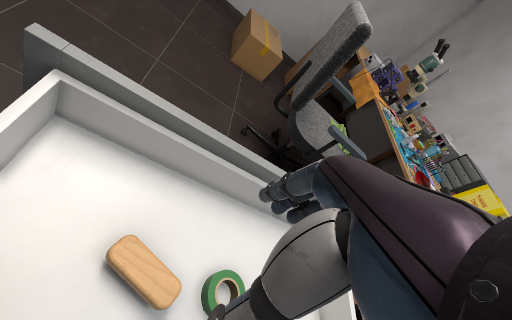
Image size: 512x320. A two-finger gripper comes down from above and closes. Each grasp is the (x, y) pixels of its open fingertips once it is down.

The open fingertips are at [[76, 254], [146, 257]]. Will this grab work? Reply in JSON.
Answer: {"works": false, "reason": "finger_hits_object"}

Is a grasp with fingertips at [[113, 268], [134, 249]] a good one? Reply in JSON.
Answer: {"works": false, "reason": "too_narrow"}

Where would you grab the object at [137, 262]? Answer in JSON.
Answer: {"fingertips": [[118, 296], [158, 255]]}

